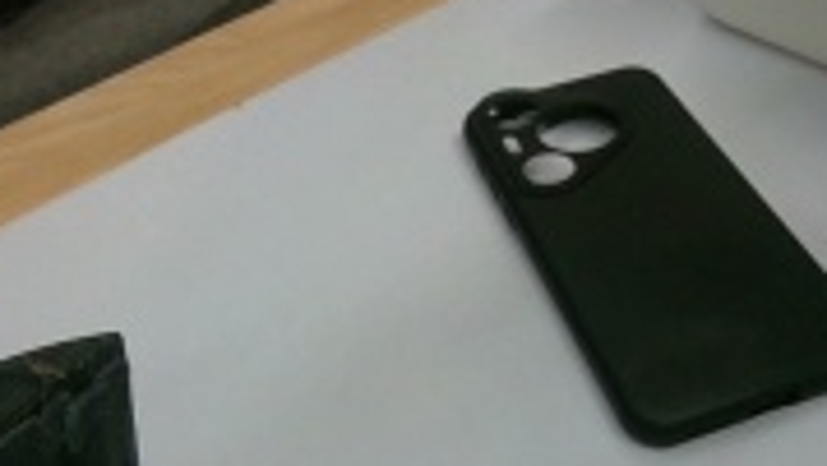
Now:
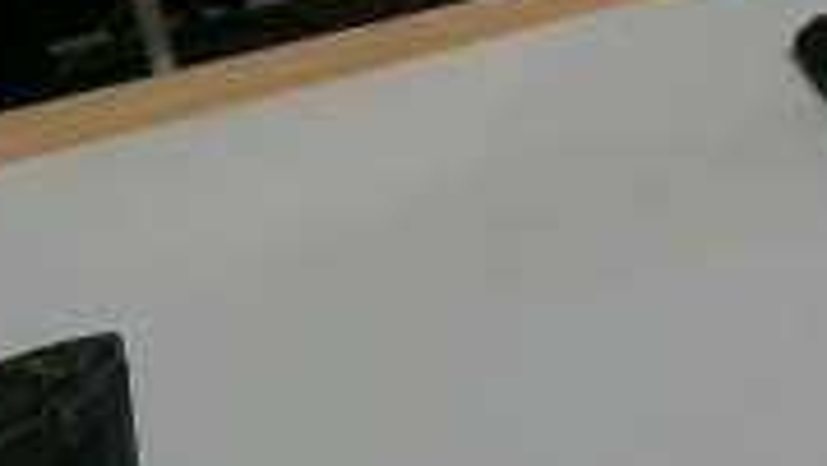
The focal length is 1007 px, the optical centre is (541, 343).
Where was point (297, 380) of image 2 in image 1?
out of view
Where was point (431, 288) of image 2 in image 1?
out of view
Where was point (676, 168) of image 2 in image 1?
[327, 363]
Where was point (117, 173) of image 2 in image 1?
out of view
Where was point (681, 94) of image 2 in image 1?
[335, 233]
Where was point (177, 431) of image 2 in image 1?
out of view
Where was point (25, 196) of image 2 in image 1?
out of view
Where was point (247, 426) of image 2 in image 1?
out of view
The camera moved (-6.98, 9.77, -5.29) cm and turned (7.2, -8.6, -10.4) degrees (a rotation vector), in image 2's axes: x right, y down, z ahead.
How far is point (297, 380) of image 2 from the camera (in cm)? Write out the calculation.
In image 1: out of view, so can't triangulate
Estimated depth ≈ 27.3 cm
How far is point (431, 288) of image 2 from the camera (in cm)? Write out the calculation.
In image 1: out of view, so can't triangulate
Estimated depth ≈ 30.3 cm
